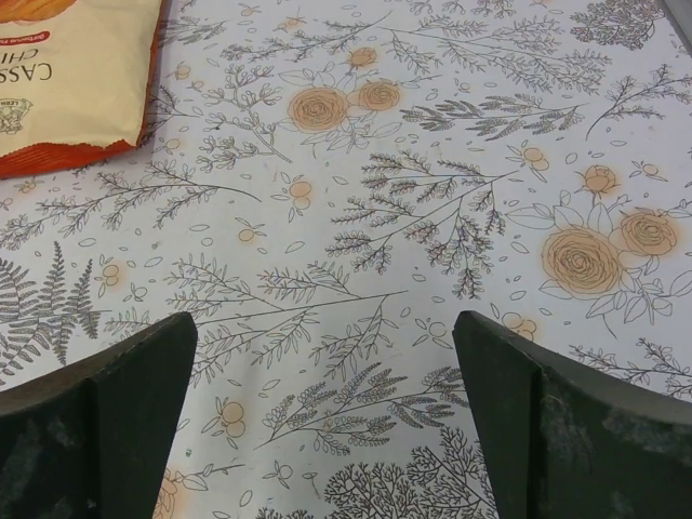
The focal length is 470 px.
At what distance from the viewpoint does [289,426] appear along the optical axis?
0.213 meters

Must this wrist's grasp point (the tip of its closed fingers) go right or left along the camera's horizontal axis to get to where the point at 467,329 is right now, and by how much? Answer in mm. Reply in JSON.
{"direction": "right", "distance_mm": 43}

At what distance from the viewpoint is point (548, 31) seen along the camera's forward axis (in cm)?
33.0

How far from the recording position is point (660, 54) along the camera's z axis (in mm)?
315

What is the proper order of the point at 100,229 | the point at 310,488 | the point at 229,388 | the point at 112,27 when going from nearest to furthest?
the point at 310,488 → the point at 229,388 → the point at 100,229 → the point at 112,27

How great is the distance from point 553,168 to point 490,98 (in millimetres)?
63

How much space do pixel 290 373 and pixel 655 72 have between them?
29.7 cm

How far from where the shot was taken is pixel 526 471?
99 millimetres

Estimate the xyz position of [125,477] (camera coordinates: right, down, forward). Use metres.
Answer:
(-0.047, 0.047, 0.097)

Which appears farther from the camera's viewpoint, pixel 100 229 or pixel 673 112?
pixel 673 112

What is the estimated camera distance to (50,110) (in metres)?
0.296

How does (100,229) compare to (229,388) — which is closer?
(229,388)

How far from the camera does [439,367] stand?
0.224 m

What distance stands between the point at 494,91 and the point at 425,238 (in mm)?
121

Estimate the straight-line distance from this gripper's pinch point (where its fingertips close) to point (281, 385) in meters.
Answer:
0.087

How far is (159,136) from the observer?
0.303 m

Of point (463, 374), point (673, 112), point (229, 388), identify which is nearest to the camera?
point (463, 374)

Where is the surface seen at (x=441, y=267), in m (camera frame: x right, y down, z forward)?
(0.050, 0.004, 0.249)

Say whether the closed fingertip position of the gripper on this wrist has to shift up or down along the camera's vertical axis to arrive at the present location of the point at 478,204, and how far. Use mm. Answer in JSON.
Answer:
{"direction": "up", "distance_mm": 51}

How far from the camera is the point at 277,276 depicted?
251 millimetres

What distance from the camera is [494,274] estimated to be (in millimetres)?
246

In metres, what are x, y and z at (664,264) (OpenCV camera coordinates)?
(0.163, 0.003, 0.244)

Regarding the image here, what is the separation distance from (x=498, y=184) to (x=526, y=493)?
0.202 metres

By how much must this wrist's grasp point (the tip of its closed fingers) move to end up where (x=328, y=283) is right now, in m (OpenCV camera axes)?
(-0.003, -0.007, 0.098)

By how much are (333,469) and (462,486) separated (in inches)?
2.18

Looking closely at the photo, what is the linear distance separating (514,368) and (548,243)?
0.166 metres

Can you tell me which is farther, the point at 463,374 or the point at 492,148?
the point at 492,148
